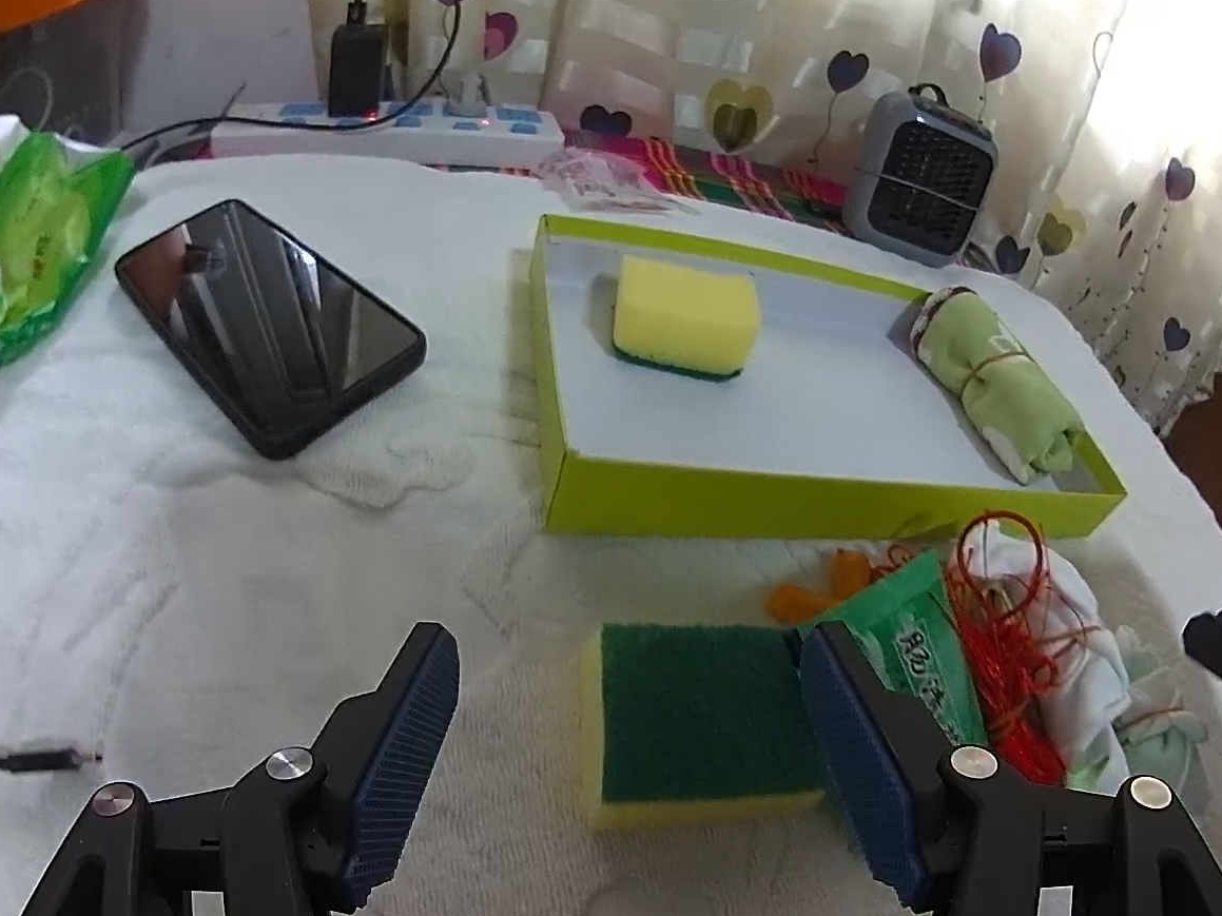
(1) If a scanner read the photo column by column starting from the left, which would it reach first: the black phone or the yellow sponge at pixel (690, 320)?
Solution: The black phone.
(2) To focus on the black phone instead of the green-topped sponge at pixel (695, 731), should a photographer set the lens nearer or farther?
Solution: Farther.
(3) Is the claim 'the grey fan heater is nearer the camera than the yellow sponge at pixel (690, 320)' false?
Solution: Yes.
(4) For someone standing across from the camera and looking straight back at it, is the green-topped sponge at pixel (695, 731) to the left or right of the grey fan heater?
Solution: Right.
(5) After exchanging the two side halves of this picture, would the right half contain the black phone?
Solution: Yes.
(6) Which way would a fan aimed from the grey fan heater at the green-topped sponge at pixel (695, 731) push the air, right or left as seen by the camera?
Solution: Left.
